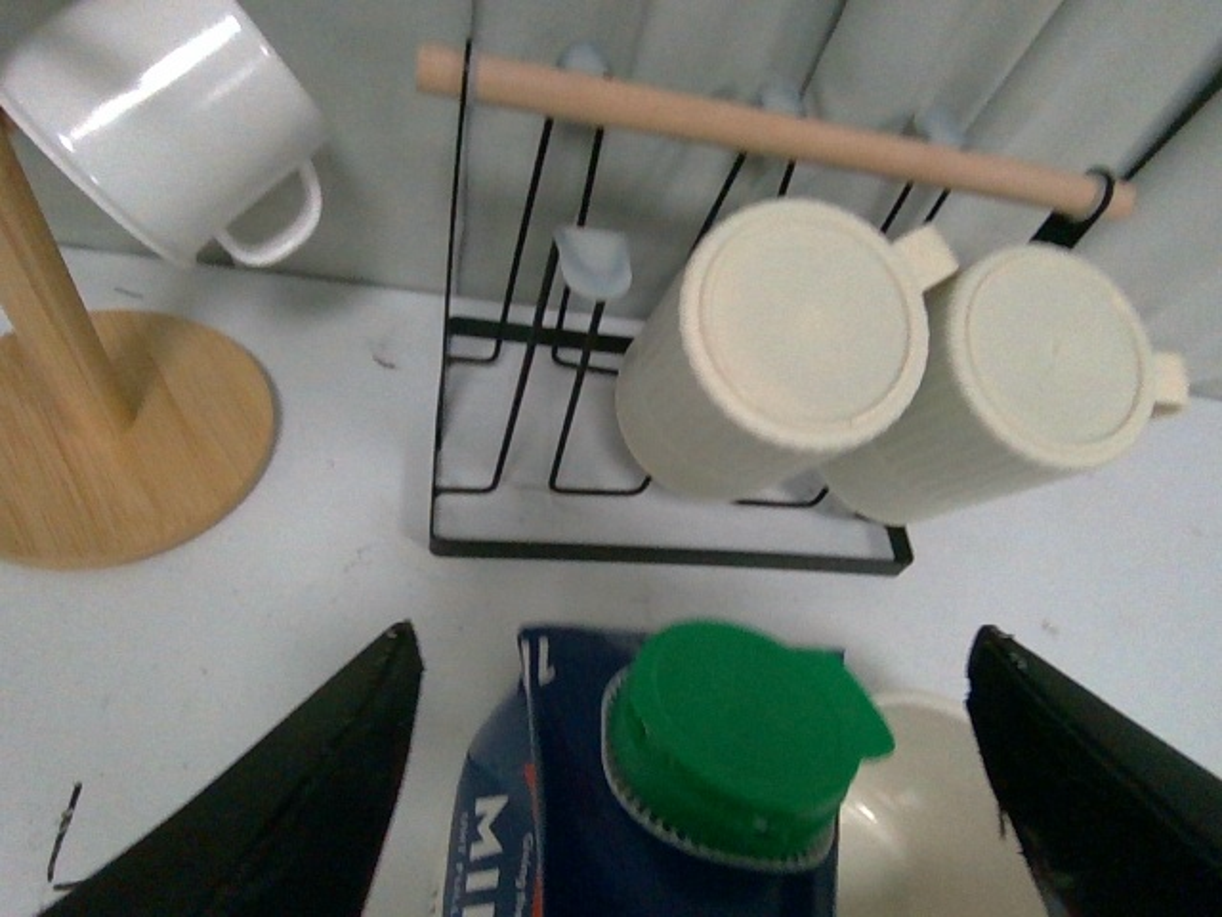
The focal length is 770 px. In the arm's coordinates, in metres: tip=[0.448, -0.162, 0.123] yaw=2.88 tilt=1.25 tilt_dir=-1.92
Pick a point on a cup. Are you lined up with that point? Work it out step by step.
Cup: at (159, 104)
Going straight down, the gripper lands at: (678, 631)
Offset right in the picture ≈ -0.130 m
Offset up in the picture ≈ 0.160 m
Picture right, in the arm's axes = (cos(yaw), sin(yaw)) = (cos(2.88), sin(2.88)) = (-0.966, 0.259)
Picture up, in the arm's axes = (-sin(yaw), cos(yaw)) = (-0.259, -0.966)
Move = offset right × picture right + offset up × picture up = -0.130 × (-0.966, 0.259) + 0.160 × (-0.259, -0.966) = (0.084, -0.188) m
Goal = tip + move = (0.448, -0.162) + (0.084, -0.188) = (0.532, -0.350) m
Distance to move = √(0.084² + (-0.188)²) = 0.206 m
Lined up (within 0.02 m)? 0.206 ≥ 0.02, so no
